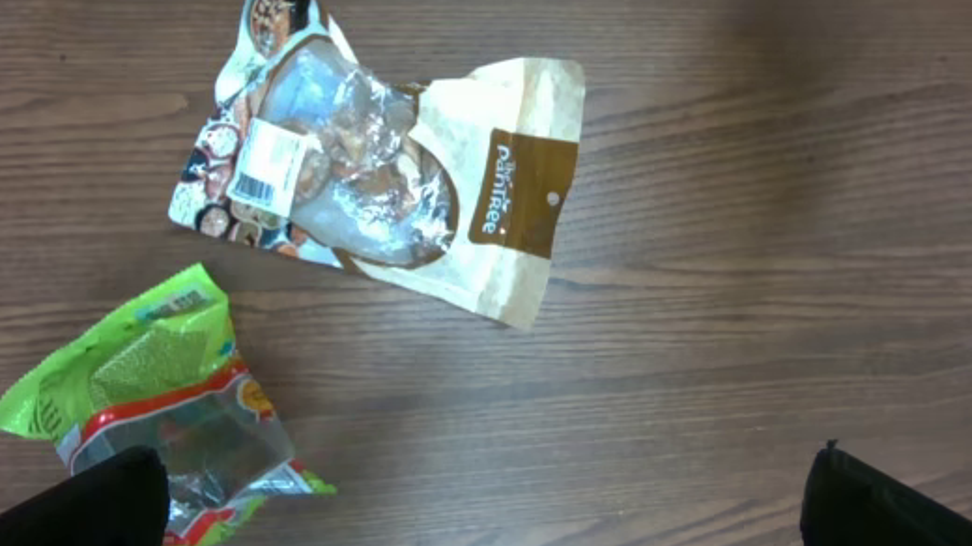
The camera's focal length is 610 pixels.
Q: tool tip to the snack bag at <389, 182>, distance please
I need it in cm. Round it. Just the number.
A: 28
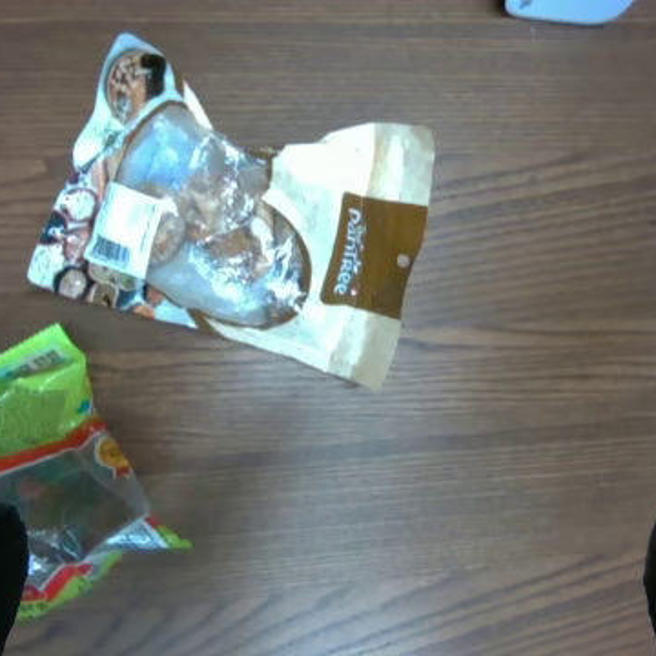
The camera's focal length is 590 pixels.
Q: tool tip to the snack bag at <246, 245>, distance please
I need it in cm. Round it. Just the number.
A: 28
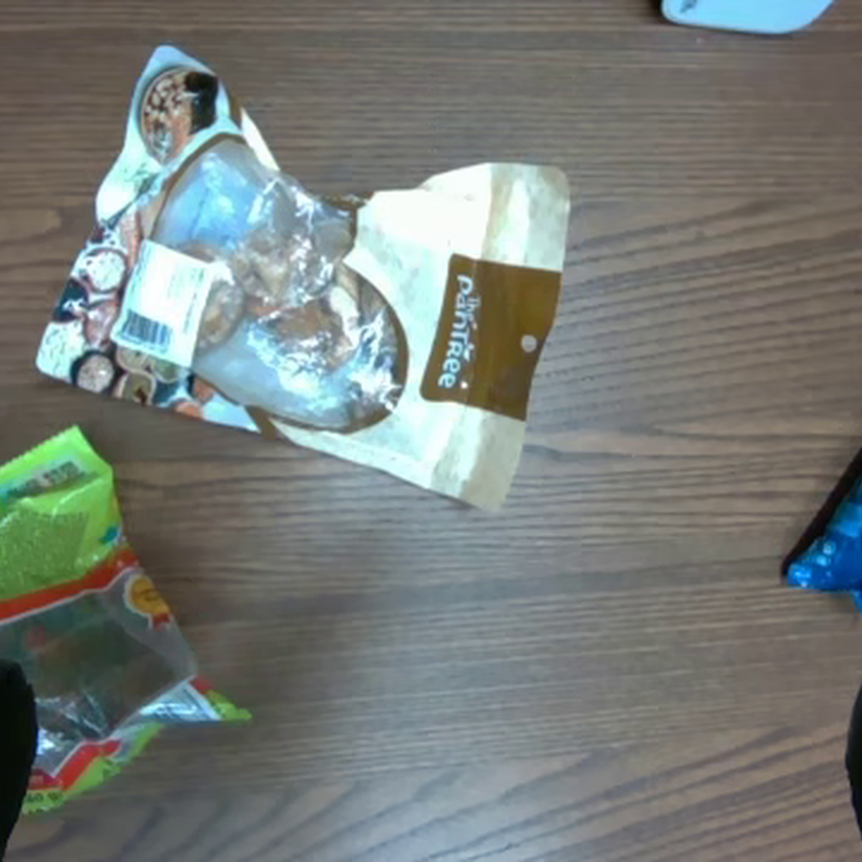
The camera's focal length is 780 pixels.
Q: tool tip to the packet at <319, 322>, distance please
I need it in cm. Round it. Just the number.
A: 28
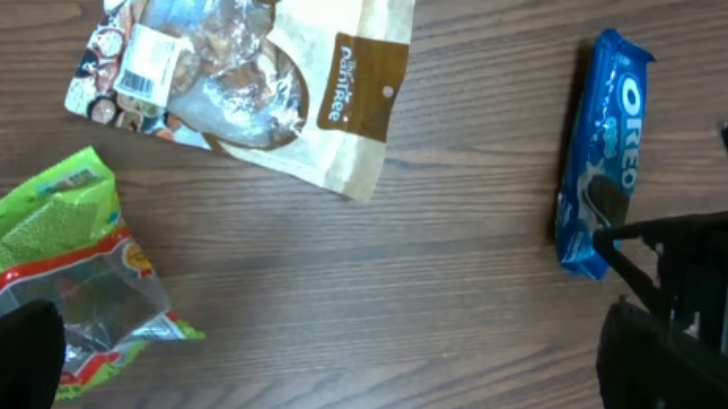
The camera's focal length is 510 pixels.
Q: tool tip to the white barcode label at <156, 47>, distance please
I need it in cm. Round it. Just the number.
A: 29
